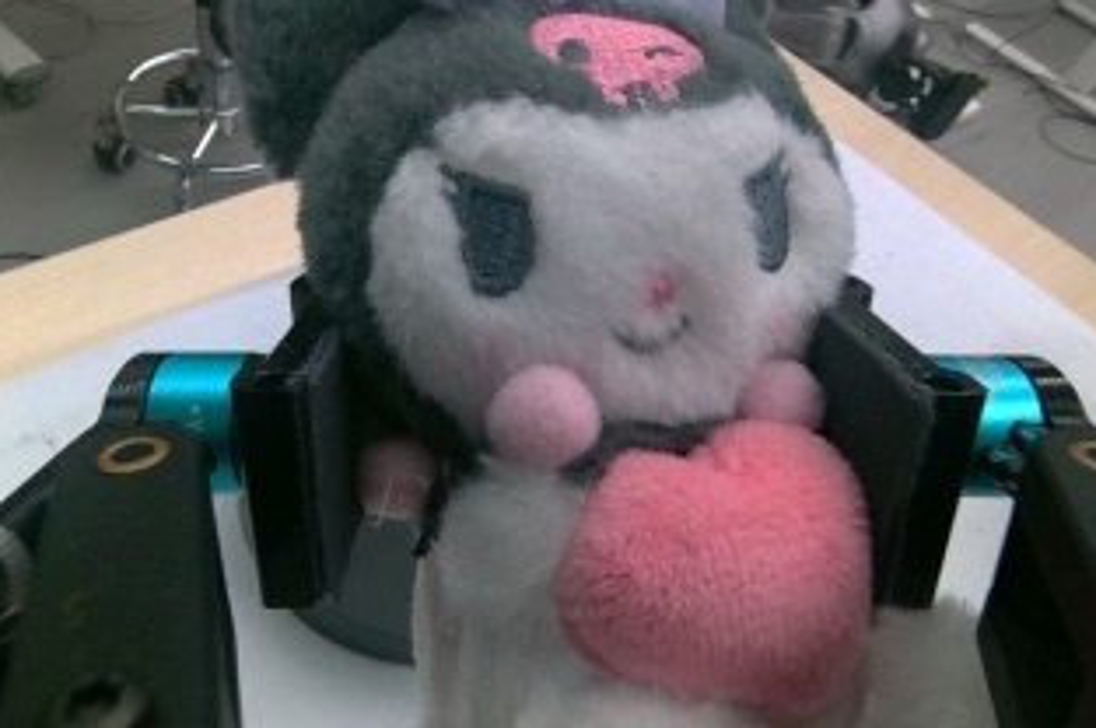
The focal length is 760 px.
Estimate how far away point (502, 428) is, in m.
0.08
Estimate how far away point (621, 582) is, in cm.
6.6
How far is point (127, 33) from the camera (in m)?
1.49
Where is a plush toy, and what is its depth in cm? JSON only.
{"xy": [551, 148], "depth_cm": 7.5}
